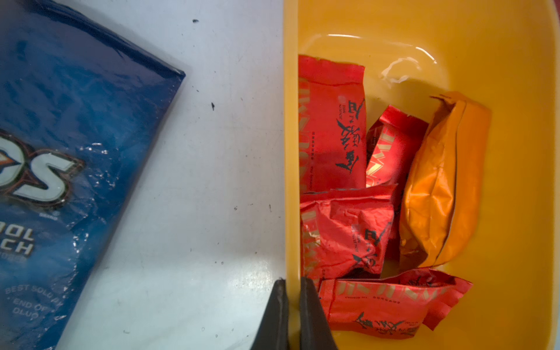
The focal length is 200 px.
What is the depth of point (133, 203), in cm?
12.1
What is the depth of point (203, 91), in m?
0.129
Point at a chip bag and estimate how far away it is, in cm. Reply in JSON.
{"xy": [444, 184], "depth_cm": 12.6}
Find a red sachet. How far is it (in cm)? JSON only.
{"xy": [331, 110], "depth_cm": 13.1}
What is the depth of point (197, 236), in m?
0.131
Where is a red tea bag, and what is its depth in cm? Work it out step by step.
Pixel: (347, 219)
Edge pixels: (346, 189), (348, 272)
Span in the image = √((348 − 346)² + (272 − 189)²) = 83 px
Real span ≈ 5.0 cm
Depth = focal length × real span / span in the image = 200 × 5.0 / 83 = 12.0 cm
